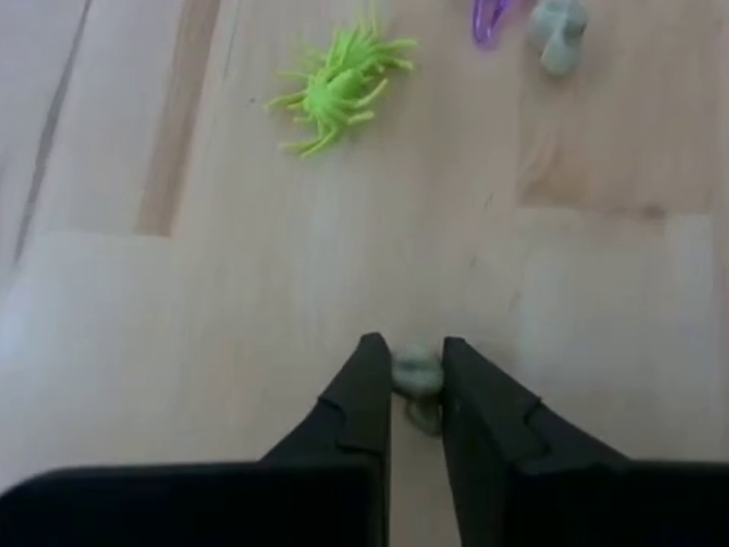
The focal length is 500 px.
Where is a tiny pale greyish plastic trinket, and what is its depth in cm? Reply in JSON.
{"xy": [559, 19], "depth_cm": 12.3}
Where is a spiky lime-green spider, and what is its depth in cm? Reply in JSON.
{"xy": [344, 79], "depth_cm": 12.6}
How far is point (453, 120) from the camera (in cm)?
12.6
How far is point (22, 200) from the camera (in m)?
0.14
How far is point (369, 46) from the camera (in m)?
0.13
